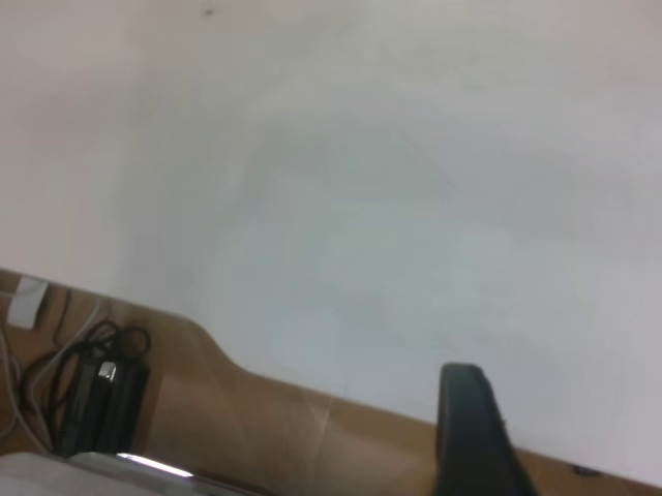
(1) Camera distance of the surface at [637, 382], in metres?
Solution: Roughly 0.404 metres from the viewpoint.
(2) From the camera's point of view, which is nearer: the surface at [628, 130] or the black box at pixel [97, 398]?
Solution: The surface at [628, 130] sits closer.
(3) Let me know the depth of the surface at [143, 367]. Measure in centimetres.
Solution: Looks like 149.7 centimetres.
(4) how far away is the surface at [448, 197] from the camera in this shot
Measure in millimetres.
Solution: It's roughly 452 millimetres from the lens.
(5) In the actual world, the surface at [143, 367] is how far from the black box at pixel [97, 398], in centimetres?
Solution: About 11.9 centimetres.
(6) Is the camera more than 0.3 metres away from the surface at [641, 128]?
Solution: yes
